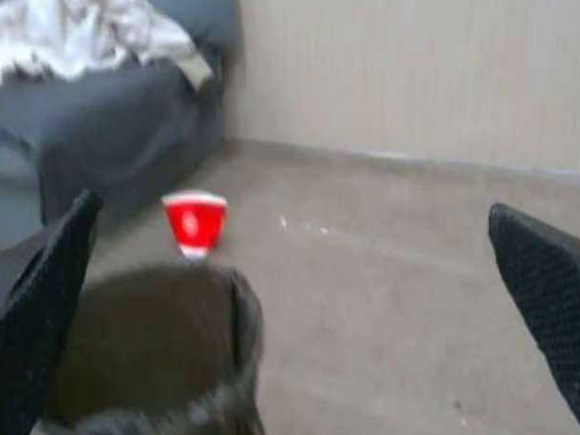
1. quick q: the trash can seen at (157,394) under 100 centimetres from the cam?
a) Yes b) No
a
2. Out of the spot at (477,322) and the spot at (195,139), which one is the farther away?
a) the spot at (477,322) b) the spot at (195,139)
b
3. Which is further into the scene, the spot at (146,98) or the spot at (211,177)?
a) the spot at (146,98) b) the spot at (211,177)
b
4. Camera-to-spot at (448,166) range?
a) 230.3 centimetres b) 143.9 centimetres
b
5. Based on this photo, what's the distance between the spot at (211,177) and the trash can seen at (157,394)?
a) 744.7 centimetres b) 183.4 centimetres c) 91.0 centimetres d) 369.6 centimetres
c
